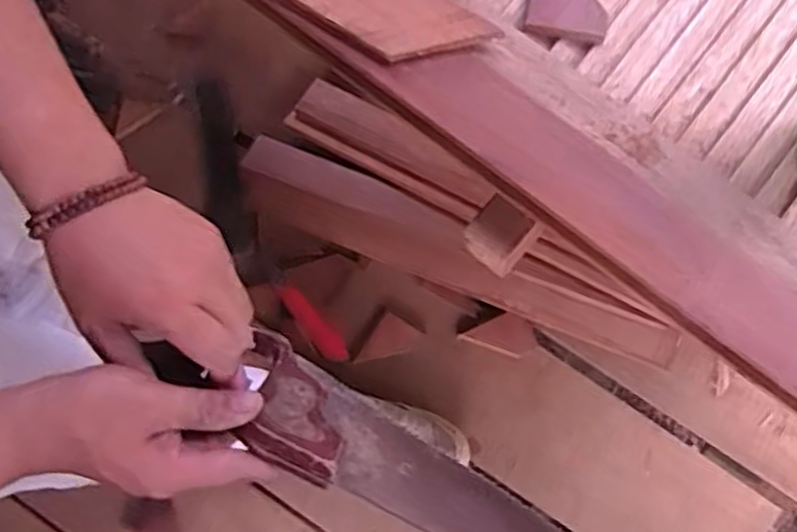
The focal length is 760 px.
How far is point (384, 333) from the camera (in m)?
1.09
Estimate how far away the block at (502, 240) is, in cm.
66.7
